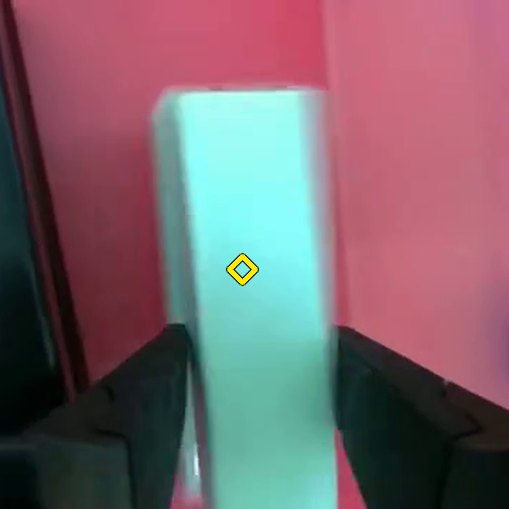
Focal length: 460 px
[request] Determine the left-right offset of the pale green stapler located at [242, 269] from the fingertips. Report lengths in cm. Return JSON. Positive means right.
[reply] {"right_cm": -0.4}
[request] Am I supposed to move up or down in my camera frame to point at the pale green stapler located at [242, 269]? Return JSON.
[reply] {"result": "up"}
